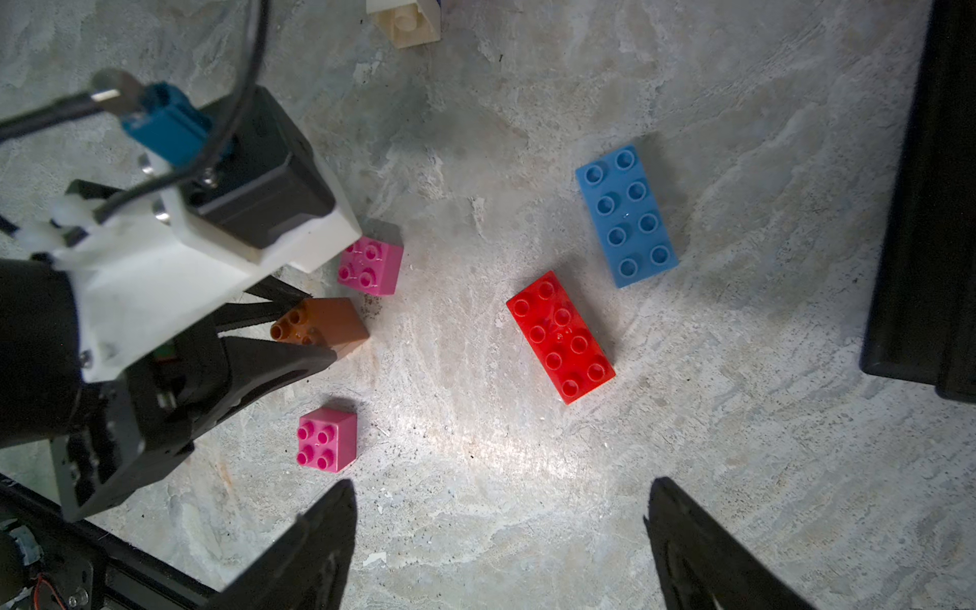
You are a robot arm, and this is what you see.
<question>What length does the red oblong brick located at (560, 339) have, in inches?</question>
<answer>2.4 in</answer>
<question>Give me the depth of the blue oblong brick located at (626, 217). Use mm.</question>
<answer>173 mm</answer>
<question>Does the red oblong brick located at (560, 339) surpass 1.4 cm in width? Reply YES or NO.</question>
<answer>YES</answer>
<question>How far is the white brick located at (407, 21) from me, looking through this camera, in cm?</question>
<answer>19.6 cm</answer>
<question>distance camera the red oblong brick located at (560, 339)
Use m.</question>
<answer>0.185 m</answer>
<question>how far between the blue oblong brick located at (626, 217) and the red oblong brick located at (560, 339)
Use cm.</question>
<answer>6.7 cm</answer>
